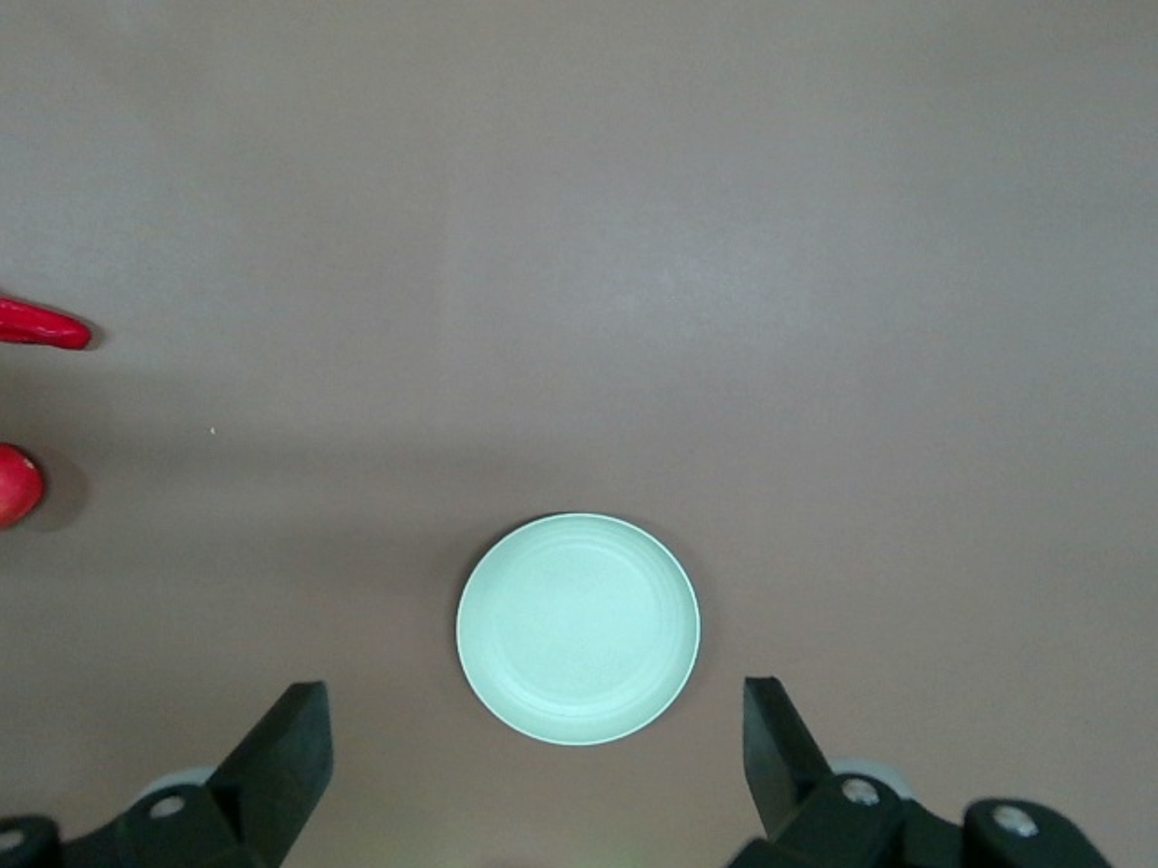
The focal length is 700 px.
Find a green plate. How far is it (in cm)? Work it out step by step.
Pixel: (579, 630)
Opposite edges: (456, 630), (701, 630)
Size in pixels = 701 - 456 = 245 px
Physical size ~ 22.5 cm
Depth = focal length * physical size / size in pixels = 700 * 22.5 / 245 = 64.3 cm
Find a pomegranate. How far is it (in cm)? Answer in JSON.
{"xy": [17, 485], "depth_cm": 58.8}
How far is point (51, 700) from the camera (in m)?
0.666
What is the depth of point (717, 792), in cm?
69.2
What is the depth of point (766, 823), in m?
0.128
